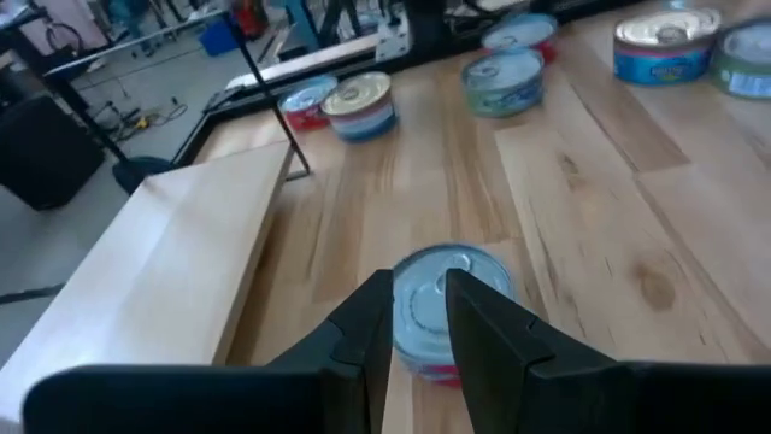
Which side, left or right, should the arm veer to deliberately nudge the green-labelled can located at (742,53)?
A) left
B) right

B) right

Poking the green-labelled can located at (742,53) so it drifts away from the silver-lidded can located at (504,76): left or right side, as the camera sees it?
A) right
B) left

B) left

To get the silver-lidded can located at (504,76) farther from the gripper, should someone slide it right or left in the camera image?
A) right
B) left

A) right

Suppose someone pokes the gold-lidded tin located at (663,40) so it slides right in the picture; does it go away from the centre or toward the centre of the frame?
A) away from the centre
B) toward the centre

A) away from the centre

